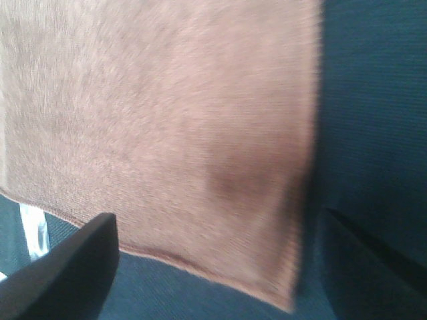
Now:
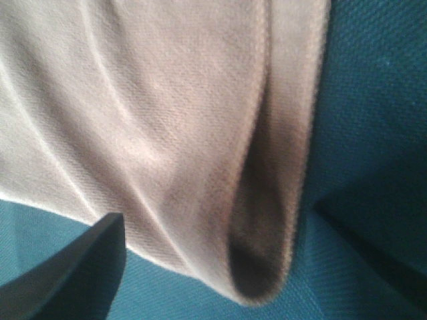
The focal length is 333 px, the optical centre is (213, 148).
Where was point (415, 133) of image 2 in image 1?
out of view
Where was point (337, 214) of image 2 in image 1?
on the gripper
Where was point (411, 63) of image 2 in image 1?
out of view
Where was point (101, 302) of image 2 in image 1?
on the gripper
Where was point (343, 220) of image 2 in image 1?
on the gripper
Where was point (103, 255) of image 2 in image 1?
on the gripper
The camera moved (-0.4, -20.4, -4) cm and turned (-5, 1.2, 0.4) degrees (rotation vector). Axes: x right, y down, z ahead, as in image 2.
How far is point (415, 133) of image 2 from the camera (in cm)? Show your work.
Same point in image 1: out of view, so can't triangulate
Estimated depth ~ 10.1 cm
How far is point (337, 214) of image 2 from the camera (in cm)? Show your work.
Same point in image 1: it moves with the camera, so can't triangulate
Estimated depth ~ 11.8 cm
